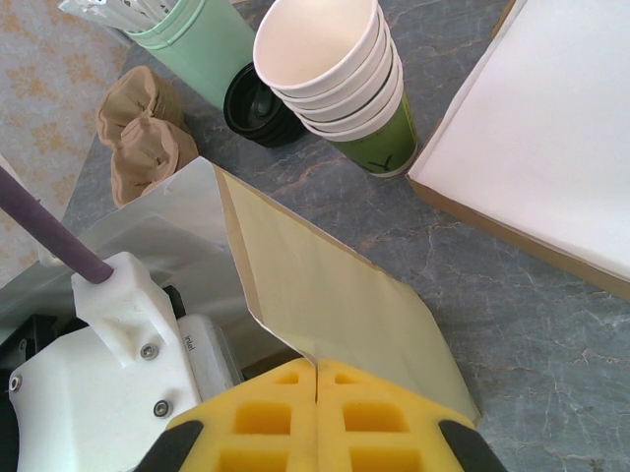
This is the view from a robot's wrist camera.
I'd like to know the distance between the flat white box seen at column 550, row 128 and the surface at column 281, row 401.
(A) 7.0 in (B) 19.8 in (C) 4.2 in (D) 11.8 in
=> (D)
Could you estimate how far the flat white box seen at column 550, row 128 is from the camera?
(A) 11.2 in (B) 7.0 in
=> (A)
Depth reading at the surface at column 536, row 285?
(A) 11.8 in (B) 20.7 in
=> (A)
depth from camera for the surface at column 241, row 420
(A) 4.0 in (B) 2.7 in (C) 1.8 in (D) 6.0 in
=> (B)
How far does the camera sit from the surface at column 604, row 153?
(A) 2.5 in (B) 4.0 in (C) 6.4 in (D) 10.4 in
=> (D)
please estimate depth for the surface at column 281, row 401
(A) 22.8 in (B) 11.3 in (C) 2.8 in (D) 5.6 in
=> (C)
How far from the surface at column 583, row 127 is the surface at column 604, row 153?
(A) 2.2 in (B) 1.0 in
=> (B)
